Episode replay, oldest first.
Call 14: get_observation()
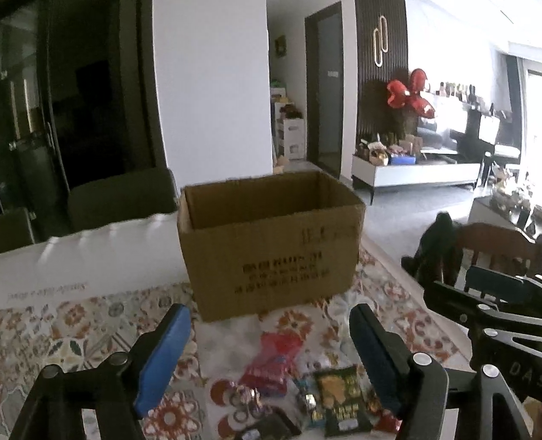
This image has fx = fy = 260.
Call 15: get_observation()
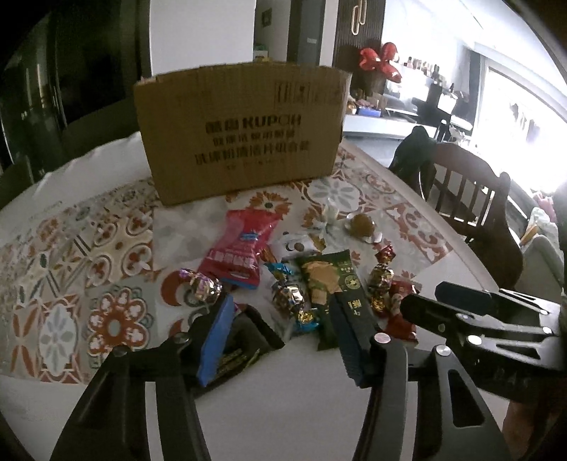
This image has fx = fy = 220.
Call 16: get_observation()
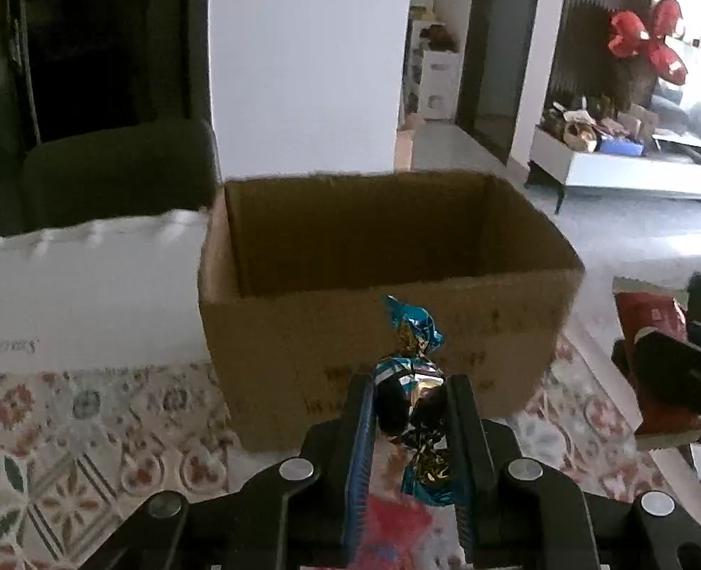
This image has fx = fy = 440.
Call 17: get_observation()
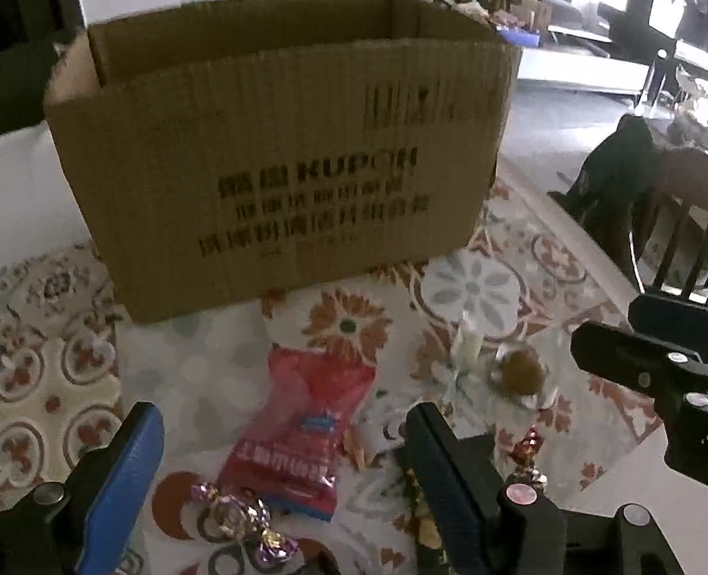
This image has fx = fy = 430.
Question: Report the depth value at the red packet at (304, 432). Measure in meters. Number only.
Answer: 0.184

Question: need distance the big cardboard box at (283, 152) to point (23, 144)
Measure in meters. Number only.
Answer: 0.433

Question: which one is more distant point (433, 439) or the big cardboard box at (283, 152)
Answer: big cardboard box at (283, 152)

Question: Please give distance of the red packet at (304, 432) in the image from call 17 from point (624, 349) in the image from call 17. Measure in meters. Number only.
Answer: 0.136

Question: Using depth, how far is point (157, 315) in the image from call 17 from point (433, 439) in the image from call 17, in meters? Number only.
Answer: 0.194

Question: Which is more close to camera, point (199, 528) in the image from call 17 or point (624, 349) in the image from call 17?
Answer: point (624, 349) in the image from call 17

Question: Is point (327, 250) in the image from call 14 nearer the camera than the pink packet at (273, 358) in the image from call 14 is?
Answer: no

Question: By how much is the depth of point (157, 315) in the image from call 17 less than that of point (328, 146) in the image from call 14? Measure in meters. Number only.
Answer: 2.943

